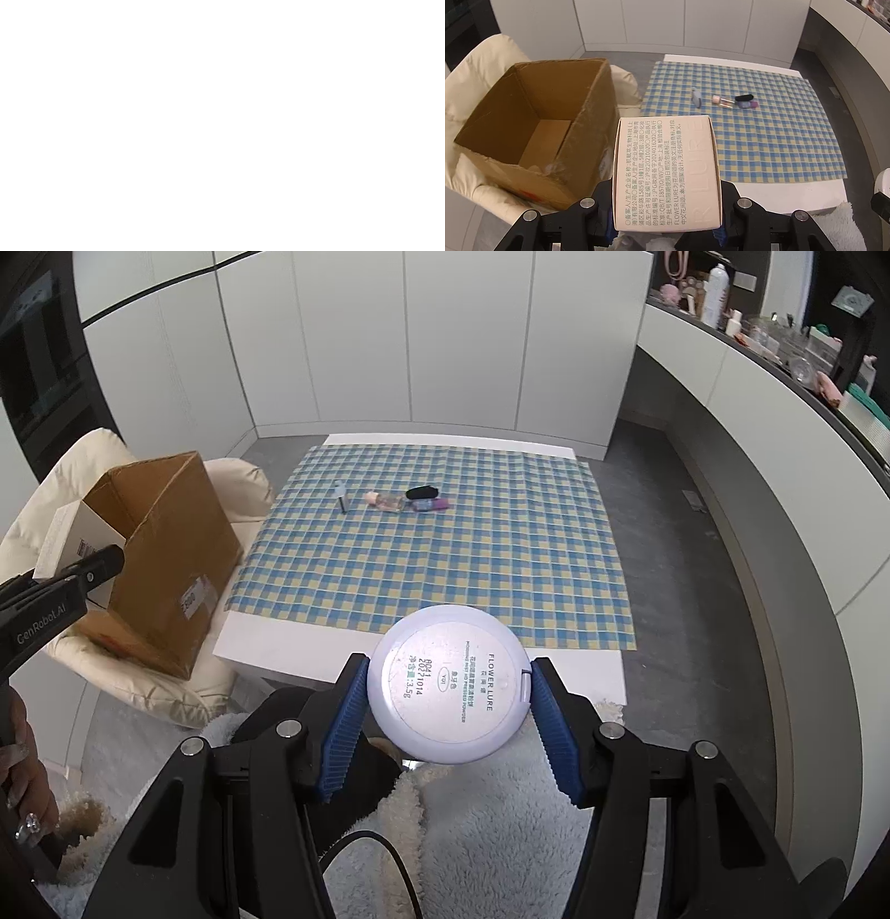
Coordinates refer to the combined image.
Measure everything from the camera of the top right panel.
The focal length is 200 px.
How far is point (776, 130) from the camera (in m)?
0.48
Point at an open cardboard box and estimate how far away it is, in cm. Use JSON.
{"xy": [536, 129], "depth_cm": 53.7}
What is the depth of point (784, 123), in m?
0.49
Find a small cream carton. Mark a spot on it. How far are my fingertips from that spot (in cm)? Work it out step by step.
Where the fingertips would meet: at (664, 167), depth: about 13.1 cm
Small cream carton: at (667, 174), depth: about 7.7 cm
Forward = object depth - fingertip depth = 7.7 - 13.1 = -5.4 cm
Right of the fingertips: about 0.1 cm
Down from the fingertips: about -1.1 cm
Distance = sqrt(forward^2 + right^2 + down^2) = sqrt((-5.4)^2 + 0.1^2 + (-1.1)^2) = 5.5 cm
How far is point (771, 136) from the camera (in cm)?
46.4
